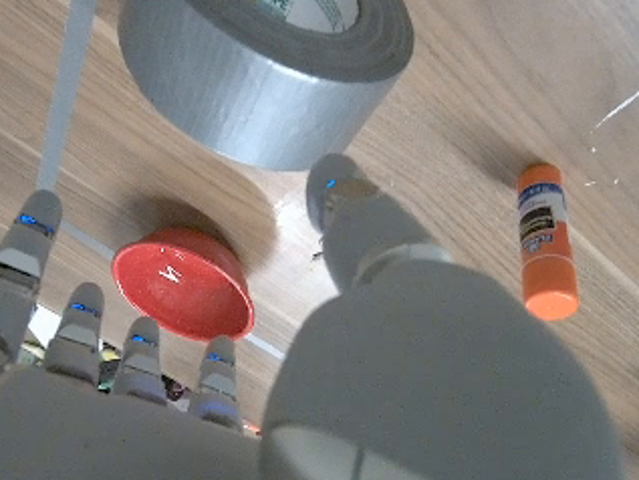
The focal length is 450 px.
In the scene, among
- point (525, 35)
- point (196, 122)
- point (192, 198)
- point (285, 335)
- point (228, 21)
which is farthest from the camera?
point (285, 335)

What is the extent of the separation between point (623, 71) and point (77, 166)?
0.434 meters

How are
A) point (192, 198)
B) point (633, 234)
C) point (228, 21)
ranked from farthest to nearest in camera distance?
point (192, 198), point (633, 234), point (228, 21)

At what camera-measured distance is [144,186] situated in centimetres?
43.5

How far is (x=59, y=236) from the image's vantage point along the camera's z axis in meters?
0.518

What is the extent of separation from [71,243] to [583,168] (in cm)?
51.9

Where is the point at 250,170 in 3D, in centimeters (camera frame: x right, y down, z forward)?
(-6.3, -5.6, 40.1)

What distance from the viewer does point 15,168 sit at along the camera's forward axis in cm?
44.7

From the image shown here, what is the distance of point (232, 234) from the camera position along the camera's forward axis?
46.1cm

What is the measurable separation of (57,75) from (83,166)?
9.1cm

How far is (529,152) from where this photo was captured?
0.352 metres

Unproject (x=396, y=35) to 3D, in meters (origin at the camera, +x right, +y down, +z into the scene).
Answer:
(0.033, -0.088, 0.235)

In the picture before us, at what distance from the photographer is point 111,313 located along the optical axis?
0.633m

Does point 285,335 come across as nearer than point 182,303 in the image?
No

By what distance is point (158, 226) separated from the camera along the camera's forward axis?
1.549 feet

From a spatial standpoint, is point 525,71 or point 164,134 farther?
point 164,134

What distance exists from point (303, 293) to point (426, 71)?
25.7 centimetres

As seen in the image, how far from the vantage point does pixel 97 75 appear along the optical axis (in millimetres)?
357

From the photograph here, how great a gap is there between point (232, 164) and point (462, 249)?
212 millimetres

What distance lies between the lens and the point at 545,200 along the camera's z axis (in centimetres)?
33.4

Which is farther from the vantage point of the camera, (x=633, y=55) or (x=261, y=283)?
(x=261, y=283)

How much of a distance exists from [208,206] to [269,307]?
0.157 m

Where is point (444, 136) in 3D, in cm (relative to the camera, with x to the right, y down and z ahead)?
(8.4, -6.6, 35.2)
